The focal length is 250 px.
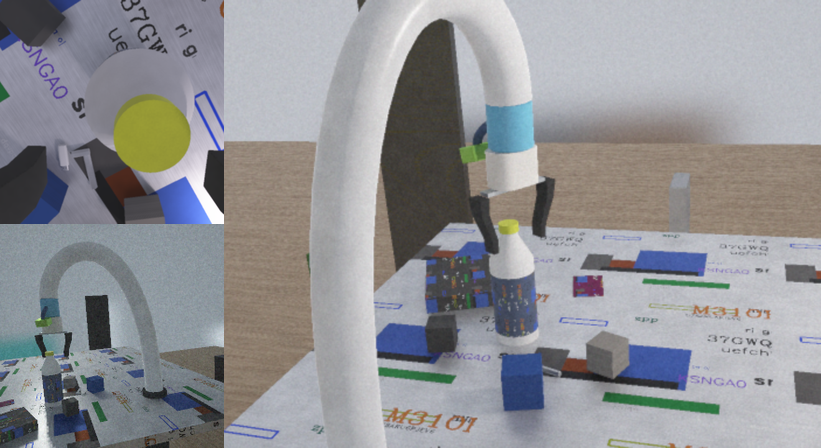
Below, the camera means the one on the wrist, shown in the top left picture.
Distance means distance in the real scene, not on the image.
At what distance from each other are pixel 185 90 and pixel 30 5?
0.542 ft

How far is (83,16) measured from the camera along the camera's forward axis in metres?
0.265

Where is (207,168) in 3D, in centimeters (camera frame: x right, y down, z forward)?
(4.8, 2.8, 12.5)

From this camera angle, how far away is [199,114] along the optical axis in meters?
0.289

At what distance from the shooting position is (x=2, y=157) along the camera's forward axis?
0.307 m

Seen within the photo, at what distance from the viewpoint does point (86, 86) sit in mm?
283

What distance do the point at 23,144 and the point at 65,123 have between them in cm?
5.9

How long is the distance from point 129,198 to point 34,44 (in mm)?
213

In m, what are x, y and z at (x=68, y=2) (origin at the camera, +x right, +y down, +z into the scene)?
(-0.045, -0.114, 0.262)

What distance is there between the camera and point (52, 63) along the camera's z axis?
0.278 meters

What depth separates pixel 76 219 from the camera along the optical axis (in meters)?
0.327

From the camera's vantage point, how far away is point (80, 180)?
1.026 feet

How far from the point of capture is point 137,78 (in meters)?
0.123

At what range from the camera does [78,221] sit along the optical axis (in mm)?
328

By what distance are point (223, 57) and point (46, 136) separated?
0.722ft

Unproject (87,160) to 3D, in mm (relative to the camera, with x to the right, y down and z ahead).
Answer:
(-29, 58, 298)
